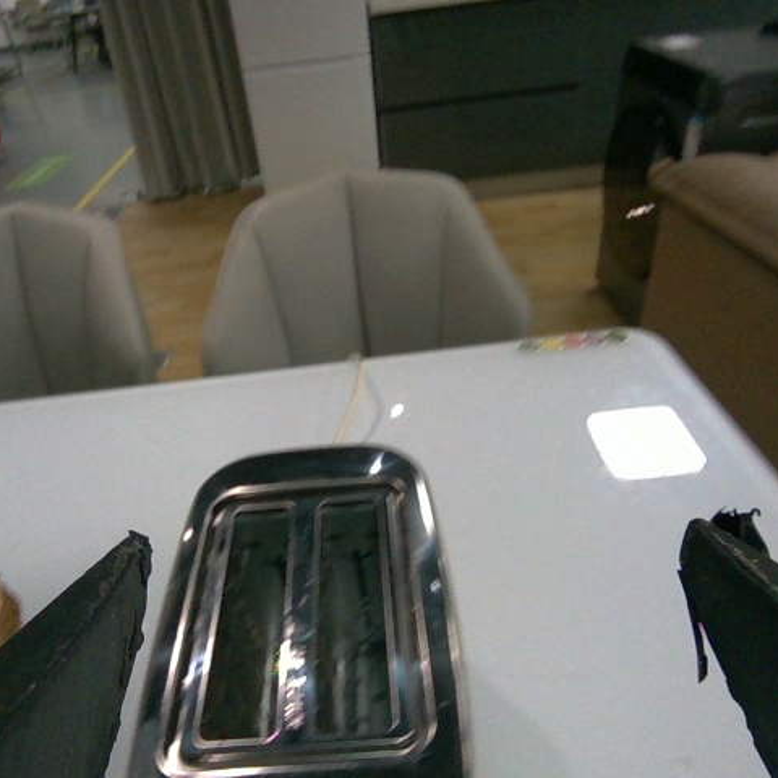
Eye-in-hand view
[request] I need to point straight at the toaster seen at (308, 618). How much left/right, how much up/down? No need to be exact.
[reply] Move the gripper 22 millimeters to the left and 195 millimeters down.
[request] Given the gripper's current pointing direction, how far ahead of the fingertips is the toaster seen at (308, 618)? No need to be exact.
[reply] 154 millimeters along the approach axis.
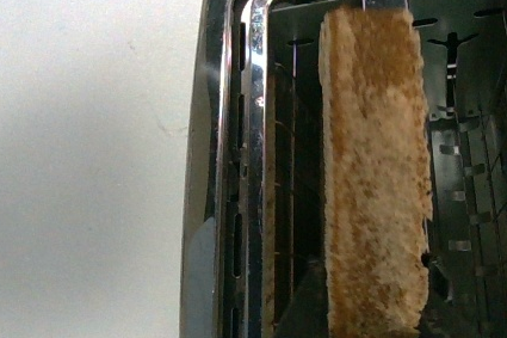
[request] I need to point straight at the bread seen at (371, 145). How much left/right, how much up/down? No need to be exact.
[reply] Move the gripper 4 millimeters to the right and 31 millimeters up.
